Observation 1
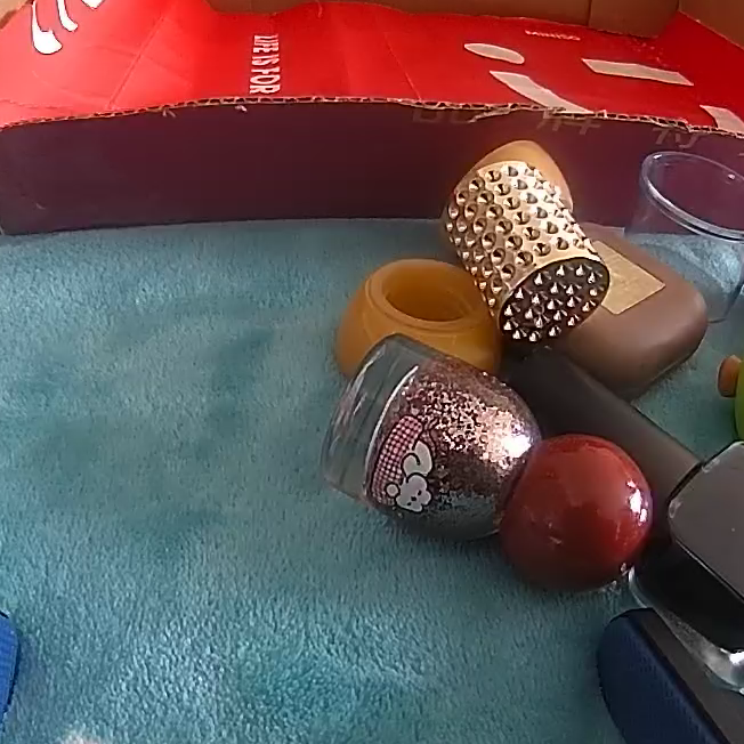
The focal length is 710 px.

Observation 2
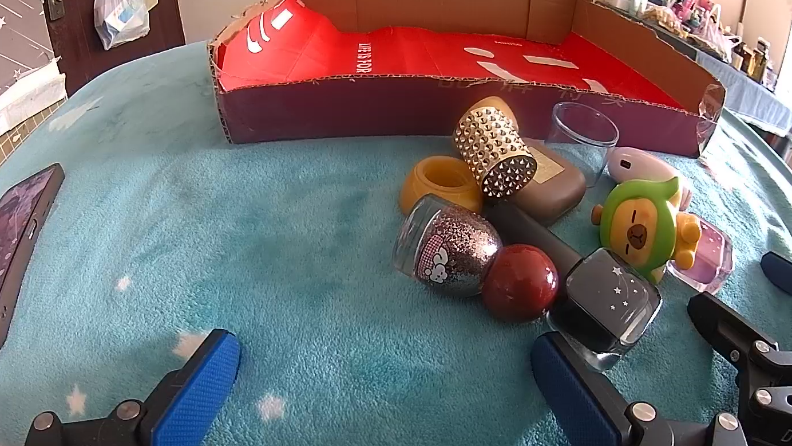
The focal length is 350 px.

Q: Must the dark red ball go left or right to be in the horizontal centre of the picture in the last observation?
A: Left.
